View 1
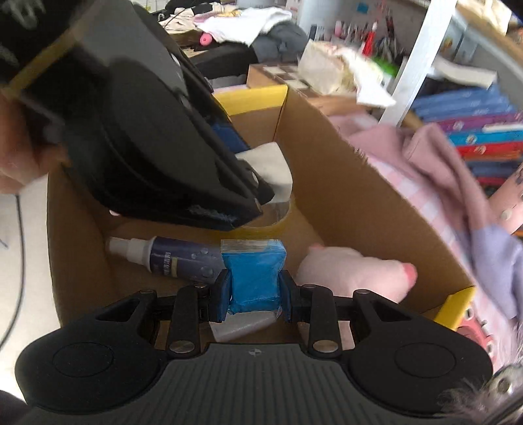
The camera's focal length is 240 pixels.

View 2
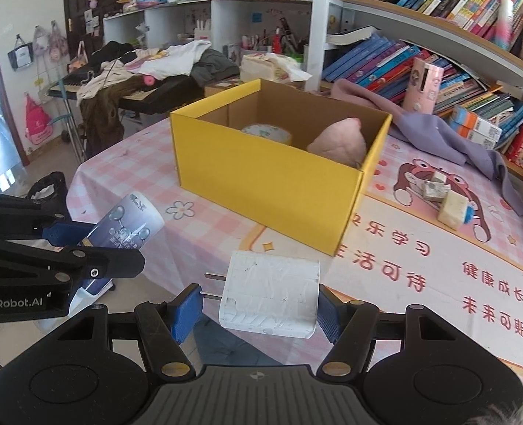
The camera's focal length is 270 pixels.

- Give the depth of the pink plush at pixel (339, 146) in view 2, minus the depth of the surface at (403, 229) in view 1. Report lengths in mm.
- 201 mm
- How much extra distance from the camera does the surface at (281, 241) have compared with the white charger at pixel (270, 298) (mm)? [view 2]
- 198 mm
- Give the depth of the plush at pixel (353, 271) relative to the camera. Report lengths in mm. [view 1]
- 136 mm
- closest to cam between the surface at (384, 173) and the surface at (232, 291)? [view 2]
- the surface at (232, 291)
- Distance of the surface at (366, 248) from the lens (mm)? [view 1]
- 190 mm
